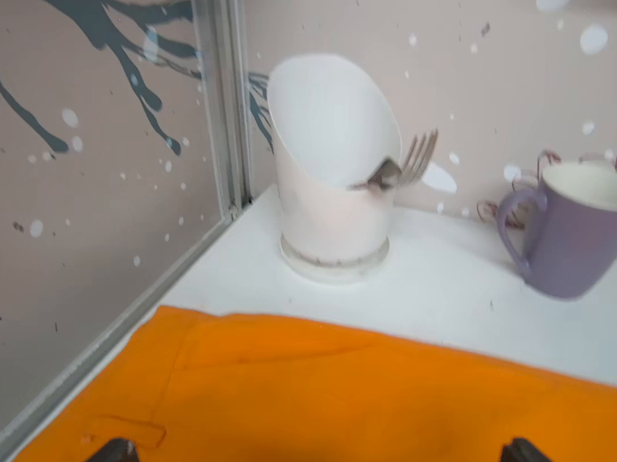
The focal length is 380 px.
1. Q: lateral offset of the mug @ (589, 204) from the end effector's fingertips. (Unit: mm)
Right 212 mm
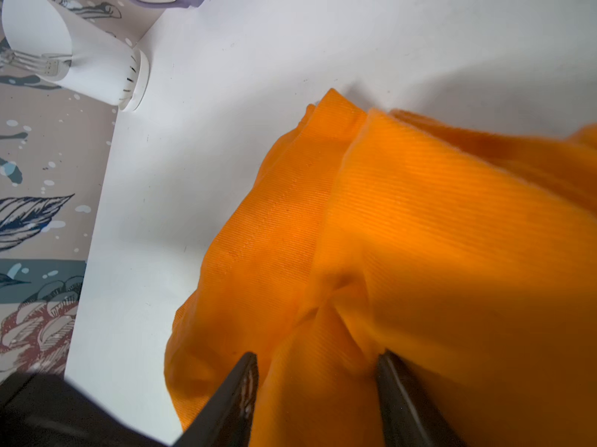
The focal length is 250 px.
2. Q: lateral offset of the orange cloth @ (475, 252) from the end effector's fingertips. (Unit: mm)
Right 46 mm
